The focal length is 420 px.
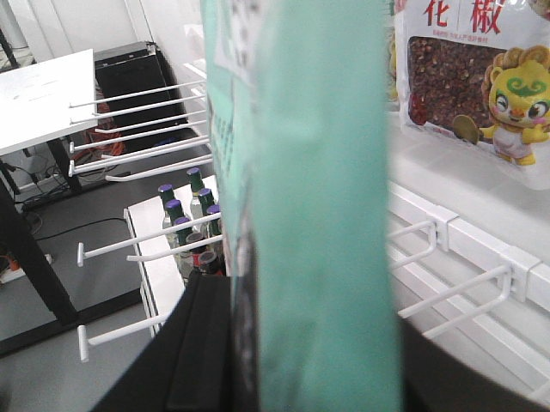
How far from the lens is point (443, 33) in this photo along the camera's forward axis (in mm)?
289

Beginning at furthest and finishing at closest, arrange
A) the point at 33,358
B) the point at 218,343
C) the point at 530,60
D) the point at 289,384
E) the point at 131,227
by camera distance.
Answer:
the point at 33,358 > the point at 131,227 > the point at 530,60 > the point at 218,343 > the point at 289,384

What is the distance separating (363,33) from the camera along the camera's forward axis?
53 mm

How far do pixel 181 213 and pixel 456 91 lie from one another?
0.62m

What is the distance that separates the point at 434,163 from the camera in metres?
0.43

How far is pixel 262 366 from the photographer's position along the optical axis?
2.55 inches

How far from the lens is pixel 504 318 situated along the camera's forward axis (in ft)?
1.35

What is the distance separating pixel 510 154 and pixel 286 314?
0.27 metres

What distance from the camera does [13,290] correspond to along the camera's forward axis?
5.956ft

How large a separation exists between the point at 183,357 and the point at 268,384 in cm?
2.1

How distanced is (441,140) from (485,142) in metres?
0.05

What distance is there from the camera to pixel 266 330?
62 millimetres

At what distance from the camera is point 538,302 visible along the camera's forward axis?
1.102 ft

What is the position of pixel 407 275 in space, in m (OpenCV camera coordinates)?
(0.162, 0.100, 0.513)

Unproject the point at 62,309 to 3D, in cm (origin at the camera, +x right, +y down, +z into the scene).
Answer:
(-75.0, 41.3, 152.3)

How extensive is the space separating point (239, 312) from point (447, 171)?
0.38 m

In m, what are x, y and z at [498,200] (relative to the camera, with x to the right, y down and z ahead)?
(0.195, 0.006, 0.370)

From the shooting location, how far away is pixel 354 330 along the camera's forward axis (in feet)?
0.19

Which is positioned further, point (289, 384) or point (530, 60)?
point (530, 60)

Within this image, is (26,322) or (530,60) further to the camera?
(26,322)

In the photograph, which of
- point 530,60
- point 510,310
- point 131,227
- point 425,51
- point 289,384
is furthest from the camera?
point 131,227

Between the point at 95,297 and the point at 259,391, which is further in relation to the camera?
the point at 95,297

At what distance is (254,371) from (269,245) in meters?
0.02
